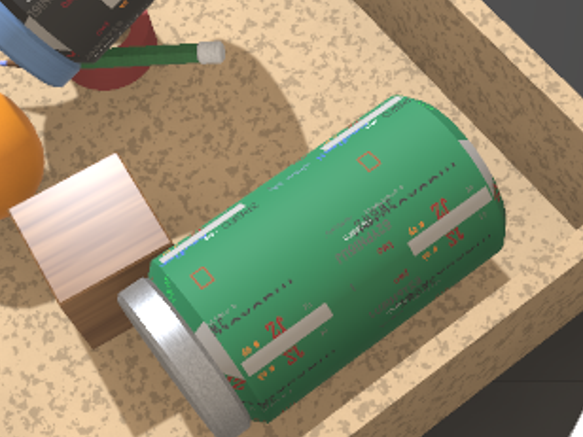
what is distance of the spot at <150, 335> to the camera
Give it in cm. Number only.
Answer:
40.9
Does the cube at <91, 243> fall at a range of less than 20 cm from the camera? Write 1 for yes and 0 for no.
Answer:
0
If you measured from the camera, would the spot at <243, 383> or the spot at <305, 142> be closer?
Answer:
spot at <243, 383>
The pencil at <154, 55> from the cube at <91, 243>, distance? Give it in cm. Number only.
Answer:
10.9
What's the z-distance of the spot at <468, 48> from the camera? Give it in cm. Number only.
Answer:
48.3
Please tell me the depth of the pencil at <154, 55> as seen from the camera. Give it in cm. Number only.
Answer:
52.2
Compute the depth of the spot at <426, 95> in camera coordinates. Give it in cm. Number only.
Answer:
53.7
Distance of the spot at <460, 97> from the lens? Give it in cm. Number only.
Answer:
52.1
